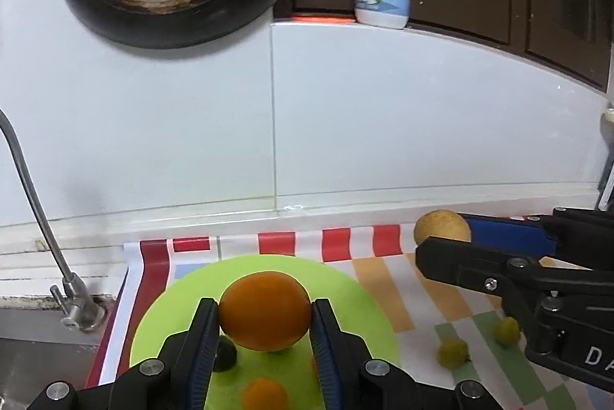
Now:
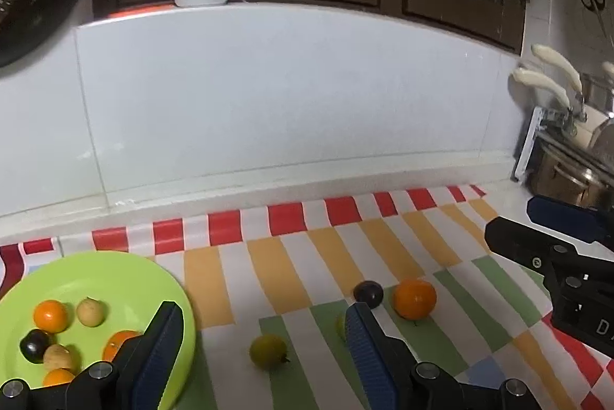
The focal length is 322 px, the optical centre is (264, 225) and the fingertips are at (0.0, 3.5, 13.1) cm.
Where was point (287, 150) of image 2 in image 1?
[434, 173]
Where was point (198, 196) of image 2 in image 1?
[364, 208]
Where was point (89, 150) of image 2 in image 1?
[268, 149]
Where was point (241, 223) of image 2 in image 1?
[400, 237]
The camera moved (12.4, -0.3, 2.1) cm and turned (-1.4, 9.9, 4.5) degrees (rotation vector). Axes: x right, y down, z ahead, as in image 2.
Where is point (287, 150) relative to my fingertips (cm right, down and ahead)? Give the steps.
Same point in image 1: (434, 173)
Lens distortion: too large to triangulate
Estimated depth ≈ 36.4 cm
Right of the camera ≈ 2.7 cm
Down from the camera ≈ -8.6 cm
From the fingertips = (right, down, depth) - fingertips = (2.7, -8.6, 36.4) - (0.0, 3.5, 13.1) = (2.7, -12.1, 23.3) cm
Would the fingertips close on that exact spot? no
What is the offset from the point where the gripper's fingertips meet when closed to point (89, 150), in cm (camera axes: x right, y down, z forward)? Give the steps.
Same point in image 1: (268, 149)
Lens distortion: too large to triangulate
Estimated depth ≈ 29.2 cm
Right of the camera ≈ -18.1 cm
Down from the camera ≈ -7.8 cm
From the fingertips = (right, down, depth) - fingertips = (-18.1, -7.8, 29.2) - (0.0, 3.5, 13.1) = (-18.1, -11.3, 16.1) cm
Would the fingertips close on that exact spot? no
